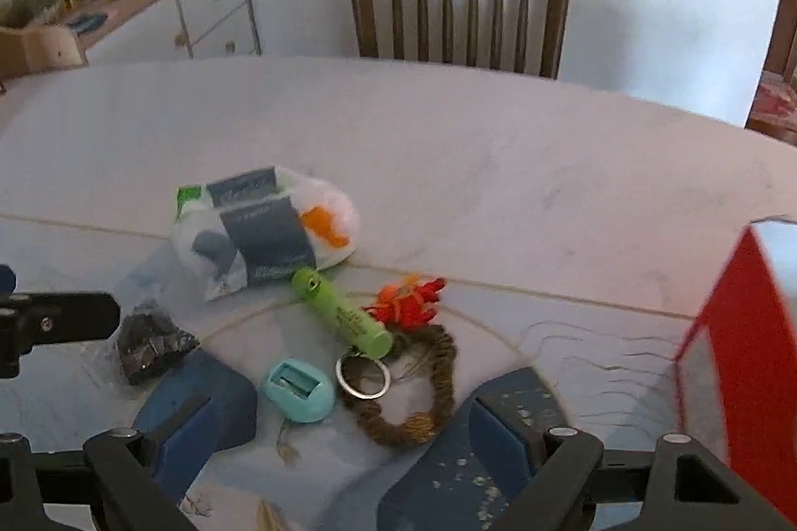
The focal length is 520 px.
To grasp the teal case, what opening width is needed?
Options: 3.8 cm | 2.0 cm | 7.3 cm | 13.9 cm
3.8 cm
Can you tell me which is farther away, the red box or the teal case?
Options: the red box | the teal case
the teal case
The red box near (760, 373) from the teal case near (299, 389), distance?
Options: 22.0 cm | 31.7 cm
22.0 cm
